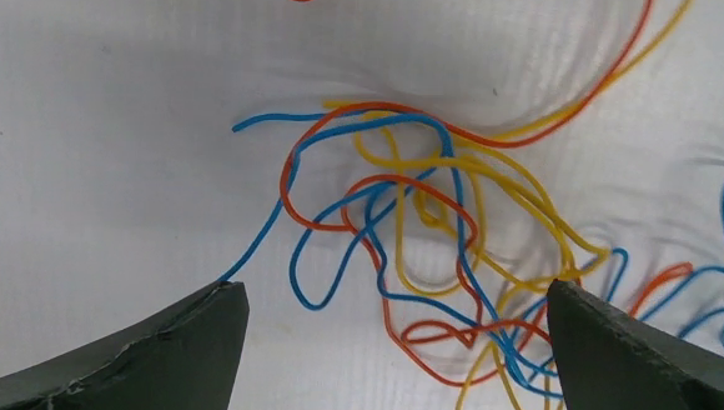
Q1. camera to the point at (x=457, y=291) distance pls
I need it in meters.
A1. about 0.187 m

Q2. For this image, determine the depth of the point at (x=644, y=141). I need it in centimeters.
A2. about 16.4 cm

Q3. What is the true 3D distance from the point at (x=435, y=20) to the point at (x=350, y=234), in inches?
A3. about 2.8 in

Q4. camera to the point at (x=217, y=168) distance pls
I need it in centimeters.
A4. about 17.4 cm

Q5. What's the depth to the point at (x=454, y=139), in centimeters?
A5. about 16.7 cm

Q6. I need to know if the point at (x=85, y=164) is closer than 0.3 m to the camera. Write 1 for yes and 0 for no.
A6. 1

